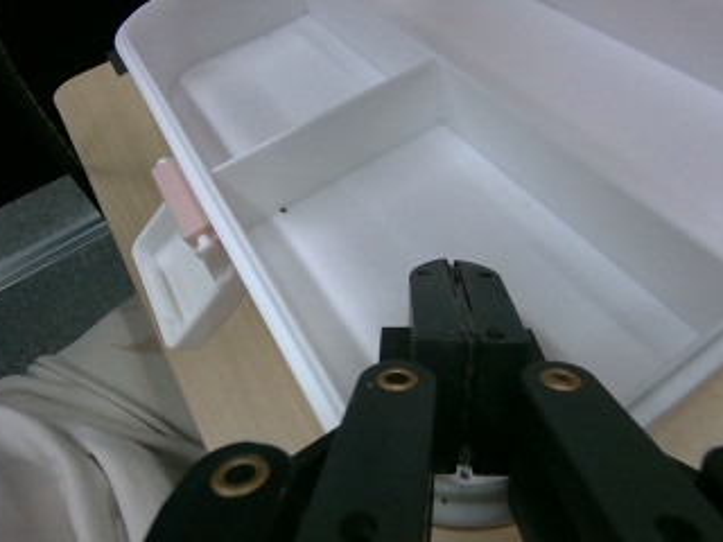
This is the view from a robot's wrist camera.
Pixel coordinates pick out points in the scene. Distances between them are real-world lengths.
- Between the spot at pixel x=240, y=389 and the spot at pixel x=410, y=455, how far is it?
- approx. 19.7 centimetres
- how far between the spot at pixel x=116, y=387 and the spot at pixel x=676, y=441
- approx. 33.1 centimetres
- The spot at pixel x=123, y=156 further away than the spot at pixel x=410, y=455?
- yes
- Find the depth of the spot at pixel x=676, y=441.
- approx. 18.2 centimetres
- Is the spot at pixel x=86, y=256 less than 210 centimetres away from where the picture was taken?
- yes
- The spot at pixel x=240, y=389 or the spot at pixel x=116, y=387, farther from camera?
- the spot at pixel x=116, y=387
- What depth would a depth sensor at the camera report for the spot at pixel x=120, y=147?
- approx. 37.6 centimetres
